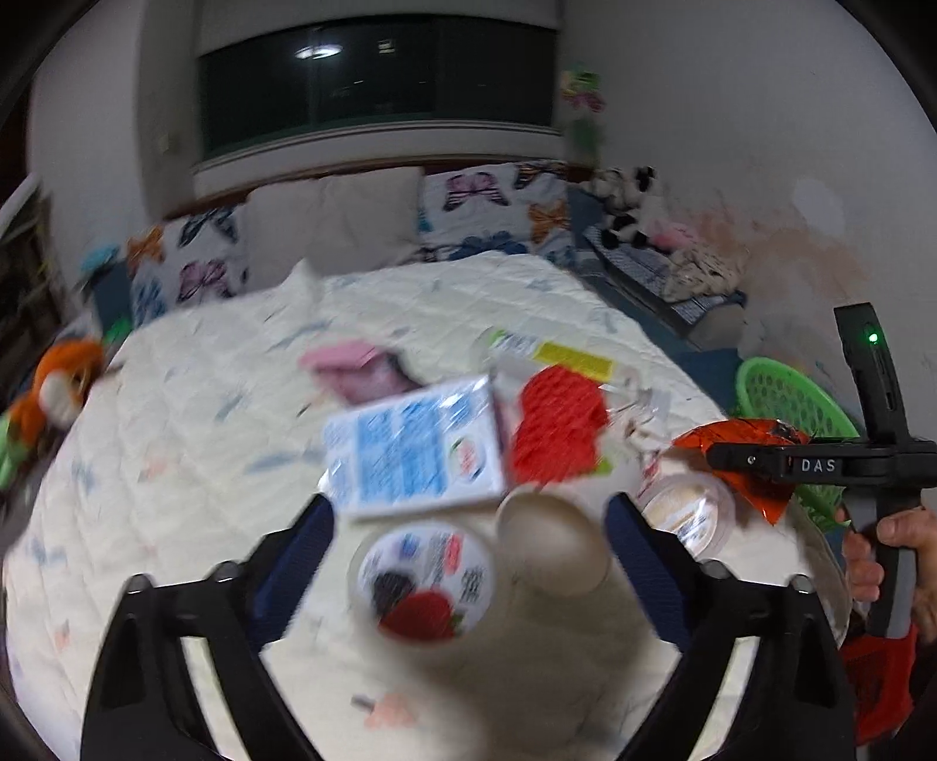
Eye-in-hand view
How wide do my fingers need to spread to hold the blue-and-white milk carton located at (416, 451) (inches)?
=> Around 2.5 inches, I'd say.
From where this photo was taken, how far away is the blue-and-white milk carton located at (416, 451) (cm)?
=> The camera is 18.8 centimetres from the blue-and-white milk carton located at (416, 451).
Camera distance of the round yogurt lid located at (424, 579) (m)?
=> Estimated at 0.176 metres.
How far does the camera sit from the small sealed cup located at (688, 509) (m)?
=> 0.191 metres or so.
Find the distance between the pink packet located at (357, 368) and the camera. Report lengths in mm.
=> About 191 millimetres from the camera.
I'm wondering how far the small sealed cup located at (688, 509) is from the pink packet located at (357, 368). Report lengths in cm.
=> roughly 21.9 centimetres
